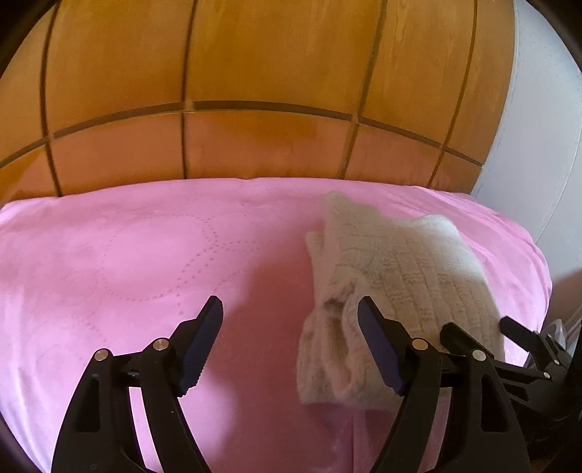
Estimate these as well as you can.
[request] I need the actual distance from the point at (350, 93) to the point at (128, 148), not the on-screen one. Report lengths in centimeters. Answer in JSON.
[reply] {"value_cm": 49.0}
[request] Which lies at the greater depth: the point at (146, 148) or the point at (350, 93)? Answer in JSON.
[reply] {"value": "point at (350, 93)"}
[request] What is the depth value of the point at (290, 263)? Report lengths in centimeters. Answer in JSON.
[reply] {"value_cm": 27.4}
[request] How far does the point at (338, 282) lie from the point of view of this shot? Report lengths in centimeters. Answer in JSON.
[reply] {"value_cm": 15.5}
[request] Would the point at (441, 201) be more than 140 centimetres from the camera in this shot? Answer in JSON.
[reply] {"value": false}
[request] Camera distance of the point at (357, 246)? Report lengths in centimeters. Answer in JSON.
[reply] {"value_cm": 18.3}
